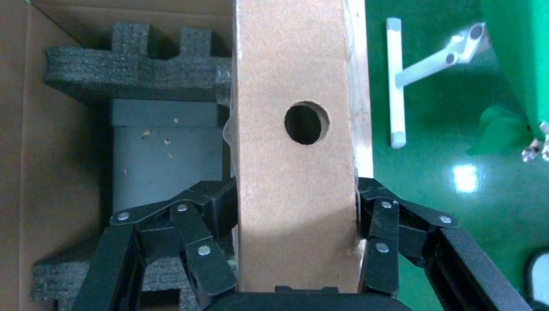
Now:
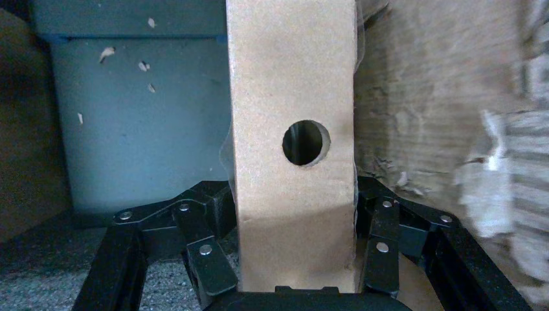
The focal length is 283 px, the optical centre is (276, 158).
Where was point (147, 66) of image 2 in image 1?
[169, 142]
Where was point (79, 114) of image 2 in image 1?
[125, 169]
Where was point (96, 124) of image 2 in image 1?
[134, 175]
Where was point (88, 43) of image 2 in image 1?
[136, 128]
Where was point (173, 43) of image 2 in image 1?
[186, 129]
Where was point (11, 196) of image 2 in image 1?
[80, 217]
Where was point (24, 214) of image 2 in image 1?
[84, 229]
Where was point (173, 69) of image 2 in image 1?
[184, 144]
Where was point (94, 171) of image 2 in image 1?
[129, 204]
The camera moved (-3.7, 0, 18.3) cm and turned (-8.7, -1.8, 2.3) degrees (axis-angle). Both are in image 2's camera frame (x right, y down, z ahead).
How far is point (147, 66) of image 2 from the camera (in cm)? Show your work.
In image 1: (169, 142)
Lens distortion: small
Corrected for the turn = (169, 142) rotated by (8.7, 1.8, -2.3) degrees = (176, 103)
Parallax in y = 103 - 66 = 37 px
Pixels from centre = 103 - 158 = -55 px
Depth = (focal length * move down - pixels from centre * move ahead) / parallax = (283 * 0 - (-55) * 18.3) / 37 = (0 - (-1006.5)) / 37 = 1006.5 / 37 = 27.2 cm
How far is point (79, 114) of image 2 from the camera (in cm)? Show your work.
In image 1: (125, 169)
Lens distortion: small
Corrected for the turn = (125, 169) rotated by (8.7, 1.8, -2.3) degrees = (135, 132)
Parallax in x = 135 - 79 = 56 px
Pixels from centre = 135 - 276 = -141 px
Depth = (focal length * move right - pixels from centre * move ahead) / parallax = (283 * (-3.7) - (-141) * 18.3) / 56 = (-1047.1 - (-2580.3)) / 56 = 1533.2 / 56 = 27.4 cm
